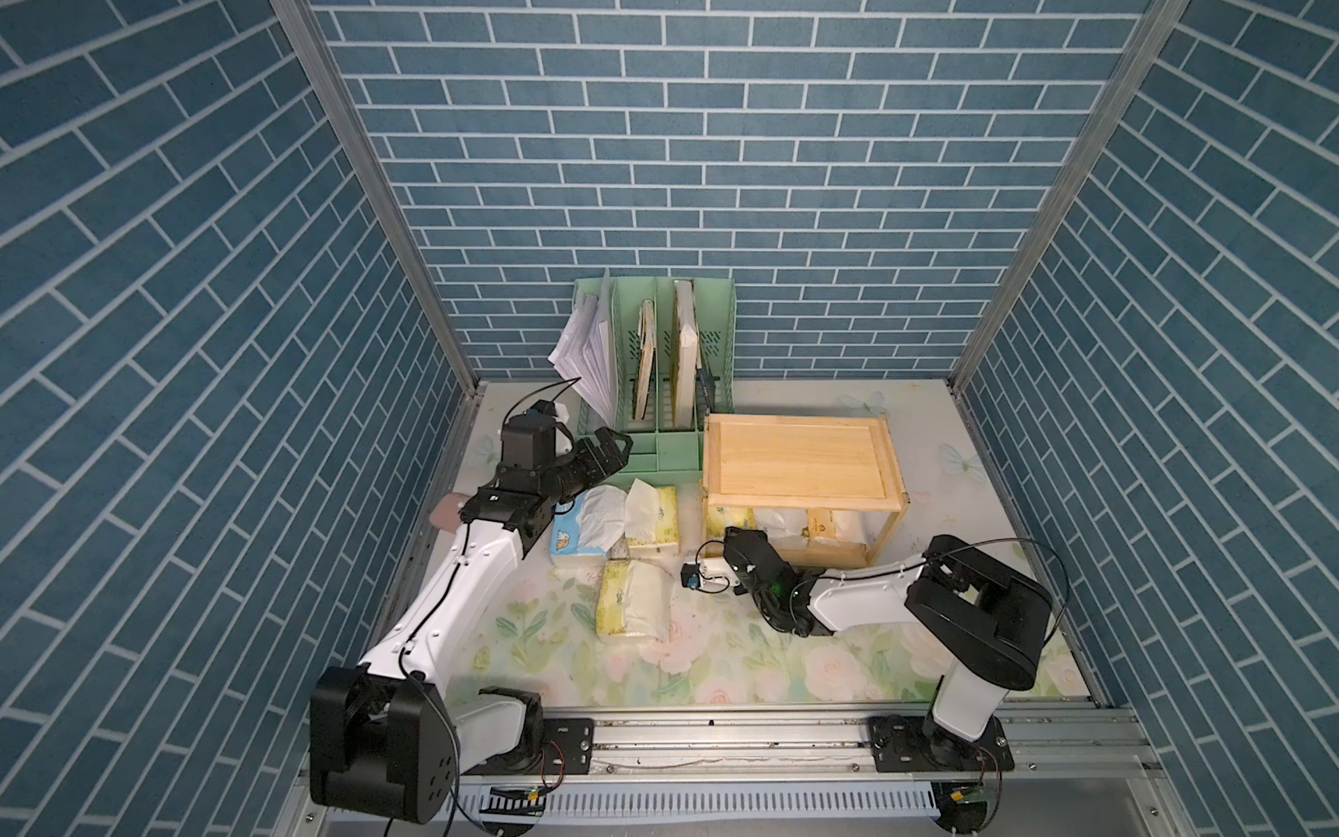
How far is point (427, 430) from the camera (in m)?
1.09
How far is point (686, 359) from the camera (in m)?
0.97
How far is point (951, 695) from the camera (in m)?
0.60
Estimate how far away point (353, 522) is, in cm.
84.8
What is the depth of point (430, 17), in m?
0.73
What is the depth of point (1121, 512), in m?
0.80
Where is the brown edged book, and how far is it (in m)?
(648, 351), 1.011 m
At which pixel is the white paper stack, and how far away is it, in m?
(584, 351), 0.923 m
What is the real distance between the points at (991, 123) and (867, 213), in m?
0.22
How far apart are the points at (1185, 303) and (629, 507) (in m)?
0.88
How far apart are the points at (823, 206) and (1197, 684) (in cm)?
90.4
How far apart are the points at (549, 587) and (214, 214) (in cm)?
68.8
